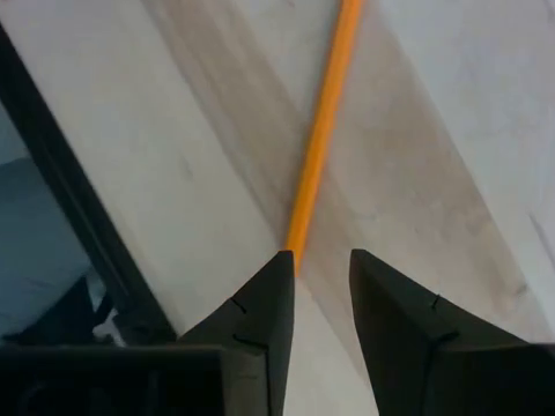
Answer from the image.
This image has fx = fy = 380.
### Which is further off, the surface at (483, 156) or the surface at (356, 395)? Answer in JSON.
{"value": "surface at (356, 395)"}

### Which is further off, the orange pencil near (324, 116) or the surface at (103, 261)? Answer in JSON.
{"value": "surface at (103, 261)"}

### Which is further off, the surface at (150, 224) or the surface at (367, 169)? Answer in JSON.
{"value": "surface at (150, 224)"}

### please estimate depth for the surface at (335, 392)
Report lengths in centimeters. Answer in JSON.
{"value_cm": 15.6}

